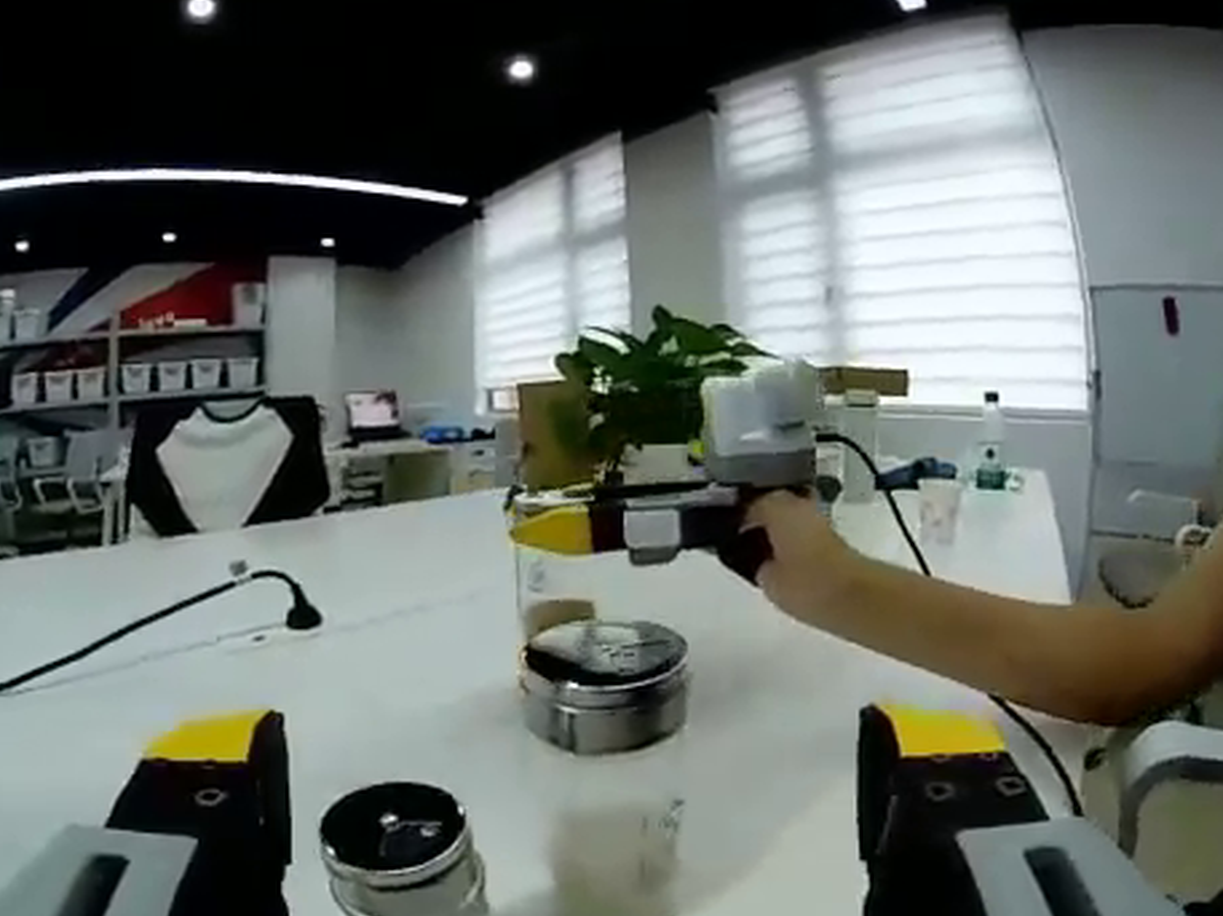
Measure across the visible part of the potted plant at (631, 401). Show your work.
True size ≈ 28.4 cm
Edge pixels: (594, 459), (685, 320)
Size in pixels = √((685 − 594)² + (459 − 320)²) = 166 px
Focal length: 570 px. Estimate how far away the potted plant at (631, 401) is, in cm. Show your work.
Depth = focal length × true size / size in pixels = 570 × 28.4 / 166 = 97.5 cm
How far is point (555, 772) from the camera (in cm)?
15.4
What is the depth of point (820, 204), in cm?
221.7
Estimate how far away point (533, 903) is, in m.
0.18
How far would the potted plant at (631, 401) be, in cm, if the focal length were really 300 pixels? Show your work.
Depth = focal length × true size / size in pixels = 300 × 28.4 / 166 = 51.3 cm
